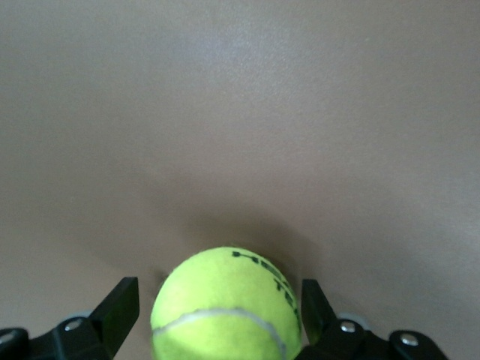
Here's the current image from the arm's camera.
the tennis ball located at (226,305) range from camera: 11 cm
